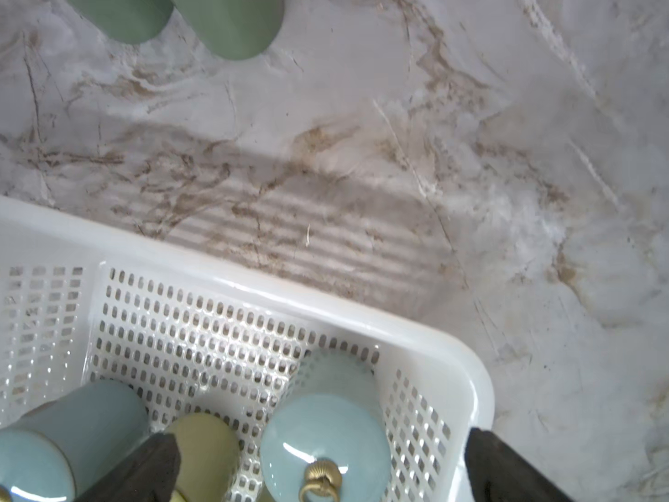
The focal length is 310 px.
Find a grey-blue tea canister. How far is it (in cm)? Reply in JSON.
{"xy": [325, 451], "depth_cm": 17.7}
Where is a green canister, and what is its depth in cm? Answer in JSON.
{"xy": [237, 27], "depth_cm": 22.4}
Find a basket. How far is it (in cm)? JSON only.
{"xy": [45, 301], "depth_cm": 24.7}
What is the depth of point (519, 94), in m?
0.246
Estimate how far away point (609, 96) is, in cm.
24.1
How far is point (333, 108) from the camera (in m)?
0.258
